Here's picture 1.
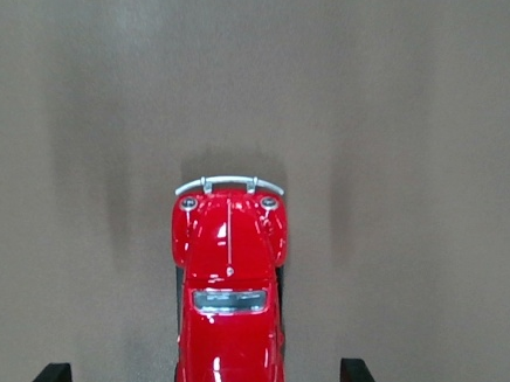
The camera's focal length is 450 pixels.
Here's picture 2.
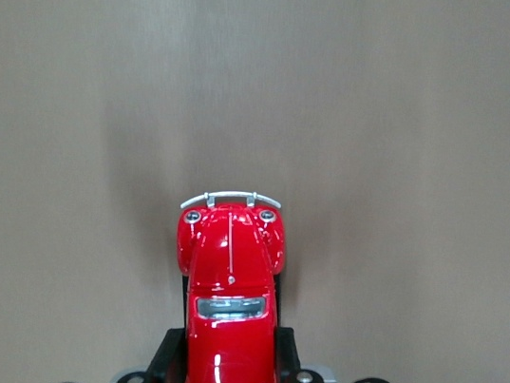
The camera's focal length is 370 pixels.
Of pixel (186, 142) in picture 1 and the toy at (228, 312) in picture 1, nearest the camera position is the toy at (228, 312) in picture 1.
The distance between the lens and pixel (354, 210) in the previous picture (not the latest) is 193 mm.
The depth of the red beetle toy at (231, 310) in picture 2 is 134 mm.
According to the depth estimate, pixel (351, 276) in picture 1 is 197 mm from the camera.
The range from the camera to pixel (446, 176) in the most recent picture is 170 mm.
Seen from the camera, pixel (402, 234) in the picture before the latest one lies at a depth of 196 mm.
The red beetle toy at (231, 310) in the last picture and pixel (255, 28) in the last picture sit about 116 mm from each other.
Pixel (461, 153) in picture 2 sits 169 mm from the camera.
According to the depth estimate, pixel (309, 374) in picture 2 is 115 mm from the camera.
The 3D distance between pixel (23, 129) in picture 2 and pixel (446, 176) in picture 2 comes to 190 mm.
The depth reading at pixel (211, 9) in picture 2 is 159 mm.
